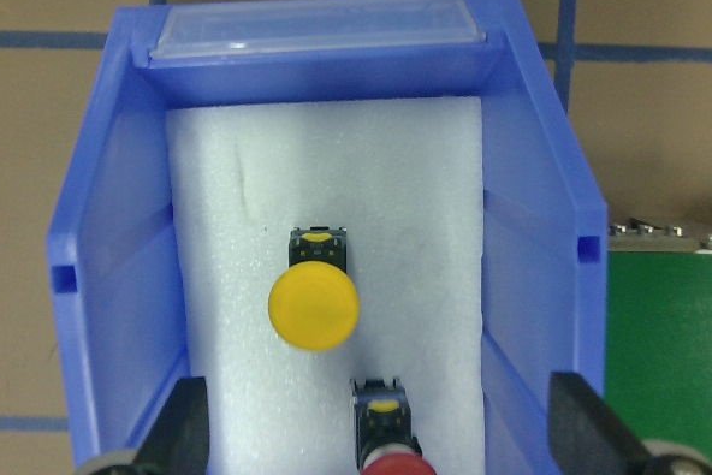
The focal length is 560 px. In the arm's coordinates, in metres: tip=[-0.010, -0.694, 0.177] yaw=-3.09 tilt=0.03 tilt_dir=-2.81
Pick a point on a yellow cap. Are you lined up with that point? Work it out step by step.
Yellow cap: at (312, 300)
Where the gripper would land: (356, 307)
Error right in the image ≈ -0.019 m
Error up in the image ≈ 0.003 m
Image right, in the arm's axes = (cos(yaw), sin(yaw)) = (cos(-3.09), sin(-3.09)) = (-0.999, -0.052)
Image up, in the arm's axes = (-sin(yaw), cos(yaw)) = (0.052, -0.999)
Move = error right * image right + error up * image up = -0.019 * (-0.999, -0.052) + 0.003 * (0.052, -0.999) = (0.019, -0.002) m
Goal = tip + move = (-0.010, -0.694) + (0.019, -0.002) = (0.009, -0.696) m
Distance to move = sqrt(0.019^2 + (-0.002)^2) = 0.019 m
Lined up (within 0.02 m)? 0.019 < 0.02, so yes
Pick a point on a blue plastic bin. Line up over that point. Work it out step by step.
Blue plastic bin: at (464, 42)
Where the gripper would land: (356, 307)
Error right in the image ≈ 0.054 m
Error up in the image ≈ 0.112 m
Image right, in the arm's axes = (cos(yaw), sin(yaw)) = (cos(-3.09), sin(-3.09)) = (-0.999, -0.052)
Image up, in the arm's axes = (-sin(yaw), cos(yaw)) = (0.052, -0.999)
Move = error right * image right + error up * image up = 0.054 * (-0.999, -0.052) + 0.112 * (0.052, -0.999) = (-0.048, -0.115) m
Goal = tip + move = (-0.010, -0.694) + (-0.048, -0.115) = (-0.058, -0.809) m
Distance to move = sqrt((-0.048)^2 + (-0.115)^2) = 0.125 m
Lined up before the move (within 0.02 m)? 0.125 >= 0.02, so no
